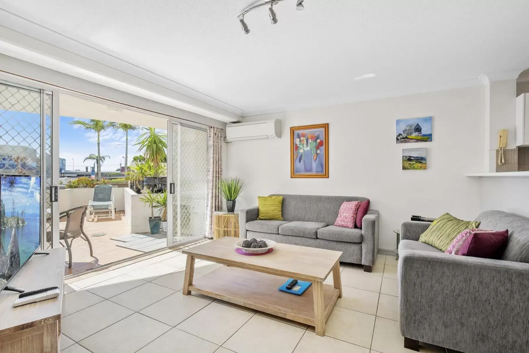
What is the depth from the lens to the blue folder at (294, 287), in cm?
261.9
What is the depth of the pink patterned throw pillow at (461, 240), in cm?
215.6
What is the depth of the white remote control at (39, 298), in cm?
139.8
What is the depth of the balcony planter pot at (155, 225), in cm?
570.3
